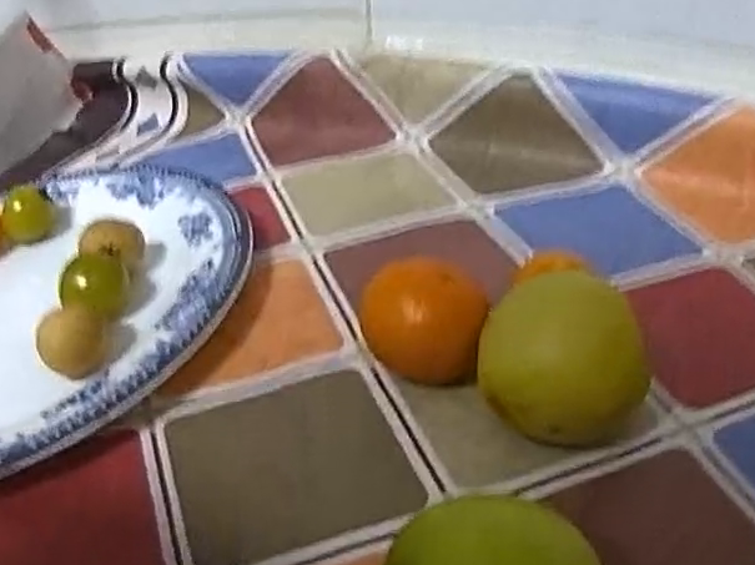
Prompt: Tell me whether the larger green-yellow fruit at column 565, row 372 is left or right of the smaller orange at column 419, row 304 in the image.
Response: right

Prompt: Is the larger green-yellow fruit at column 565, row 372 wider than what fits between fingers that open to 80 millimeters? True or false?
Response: False

